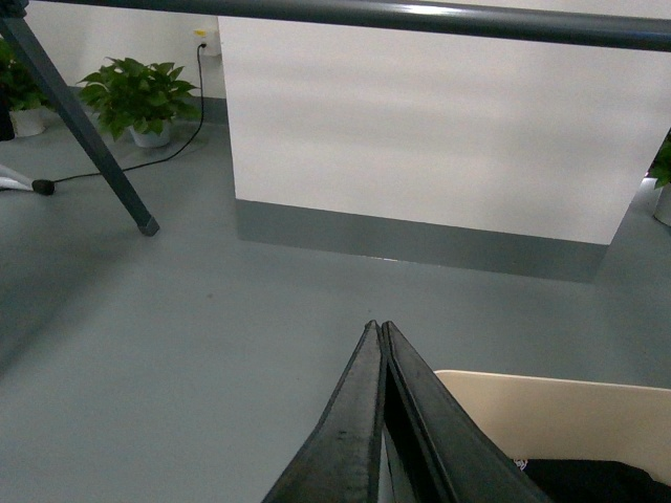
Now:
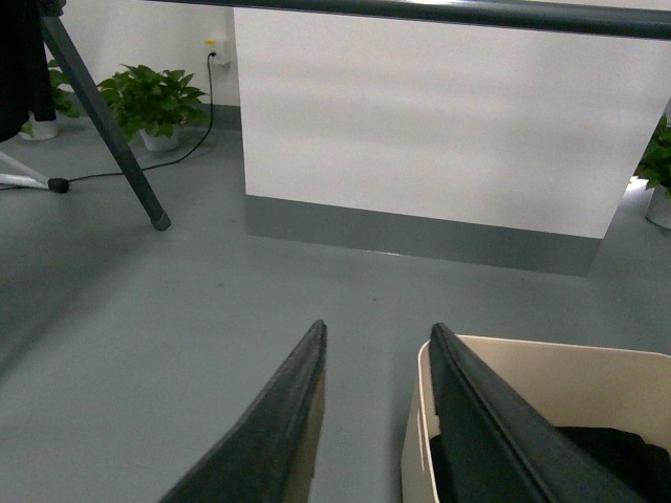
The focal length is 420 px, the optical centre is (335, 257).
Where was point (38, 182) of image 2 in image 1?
[21, 184]
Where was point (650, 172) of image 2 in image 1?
[659, 170]
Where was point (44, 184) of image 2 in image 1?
[28, 186]
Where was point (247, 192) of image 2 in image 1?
[237, 196]
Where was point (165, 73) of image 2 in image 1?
[153, 67]
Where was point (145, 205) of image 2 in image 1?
[130, 211]
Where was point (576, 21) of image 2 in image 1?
[588, 33]
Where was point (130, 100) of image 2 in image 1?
[117, 95]
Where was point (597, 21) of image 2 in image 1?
[612, 33]
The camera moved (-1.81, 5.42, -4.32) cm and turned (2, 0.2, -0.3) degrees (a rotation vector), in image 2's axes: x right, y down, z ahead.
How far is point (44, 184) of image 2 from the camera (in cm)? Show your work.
In image 1: (28, 186)
Lens distortion: small
Corrected for the turn = (28, 186) rotated by (-2, -0.2, 0.3) degrees = (28, 199)
Parallax in x = 28 - 44 = -16 px
Pixels from centre = 28 - 335 = -307 px
Depth = (focal length * move right - pixels from centre * move ahead) / parallax = (420 * (-1.81) - (-307) * (-4.32)) / (-16) = (-760.2 - 1326.24) / (-16) = -2086.44 / (-16) = 130.4 cm
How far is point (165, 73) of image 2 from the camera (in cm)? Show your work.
In image 1: (153, 67)
Lens distortion: small
Corrected for the turn = (153, 67) rotated by (-2, -0.2, 0.3) degrees = (155, 83)
Parallax in x = 155 - 165 = -10 px
Pixels from centre = 155 - 335 = -180 px
Depth = (focal length * move right - pixels from centre * move ahead) / parallax = (420 * (-1.81) - (-180) * (-4.32)) / (-10) = (-760.2 - 777.6) / (-10) = -1537.8 / (-10) = 153.8 cm
